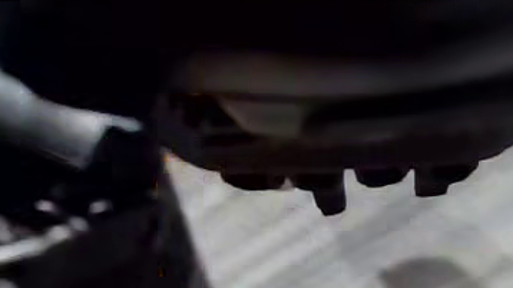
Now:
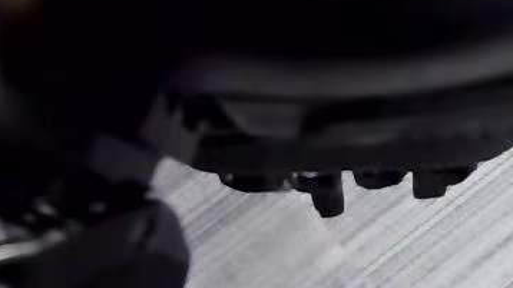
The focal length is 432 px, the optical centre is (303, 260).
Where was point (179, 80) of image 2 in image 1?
on the gripper
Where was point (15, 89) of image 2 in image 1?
moved
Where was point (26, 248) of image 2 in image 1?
on the gripper
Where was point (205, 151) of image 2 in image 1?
on the gripper
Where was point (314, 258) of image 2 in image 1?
out of view
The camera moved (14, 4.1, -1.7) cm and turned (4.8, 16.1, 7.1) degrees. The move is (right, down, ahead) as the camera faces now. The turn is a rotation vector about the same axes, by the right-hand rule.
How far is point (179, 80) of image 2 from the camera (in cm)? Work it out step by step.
Match in image 1: it moves with the camera, so can't triangulate
Depth ≈ 4.8 cm
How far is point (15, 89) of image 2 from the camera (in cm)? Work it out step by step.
Match in image 1: it moved, so can't triangulate
Depth ≈ 4.7 cm
